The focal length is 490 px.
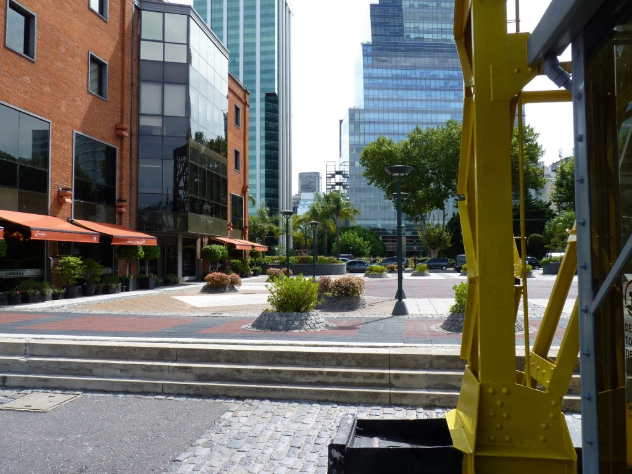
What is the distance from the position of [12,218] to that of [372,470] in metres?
16.9

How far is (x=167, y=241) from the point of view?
92.5ft

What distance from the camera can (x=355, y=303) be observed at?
556 inches

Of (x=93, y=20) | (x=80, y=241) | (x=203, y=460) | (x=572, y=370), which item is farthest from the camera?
(x=93, y=20)

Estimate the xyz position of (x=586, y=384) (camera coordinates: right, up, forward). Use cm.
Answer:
(98, -54, 179)

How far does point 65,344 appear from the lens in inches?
284

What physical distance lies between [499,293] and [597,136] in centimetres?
76

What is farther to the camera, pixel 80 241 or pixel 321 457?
pixel 80 241

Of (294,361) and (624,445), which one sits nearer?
(624,445)

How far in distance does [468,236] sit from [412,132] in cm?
5122

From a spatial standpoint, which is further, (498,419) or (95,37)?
(95,37)

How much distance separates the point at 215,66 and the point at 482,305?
30473mm

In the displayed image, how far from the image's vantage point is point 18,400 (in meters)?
6.05

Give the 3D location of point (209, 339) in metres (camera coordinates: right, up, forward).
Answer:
(-1.78, -1.71, 8.27)

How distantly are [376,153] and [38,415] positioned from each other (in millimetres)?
48174

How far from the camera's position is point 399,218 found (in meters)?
13.2

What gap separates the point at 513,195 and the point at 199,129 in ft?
87.6

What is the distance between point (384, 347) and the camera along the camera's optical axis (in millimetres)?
7551

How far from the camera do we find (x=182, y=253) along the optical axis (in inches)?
1168

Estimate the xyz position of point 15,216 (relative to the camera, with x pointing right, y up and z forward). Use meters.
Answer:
(-9.80, 0.65, 16.06)

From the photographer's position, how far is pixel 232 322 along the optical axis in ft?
36.4

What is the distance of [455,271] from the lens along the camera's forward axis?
154ft

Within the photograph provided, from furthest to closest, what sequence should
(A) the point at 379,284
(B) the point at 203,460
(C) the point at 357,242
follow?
(C) the point at 357,242 > (A) the point at 379,284 > (B) the point at 203,460
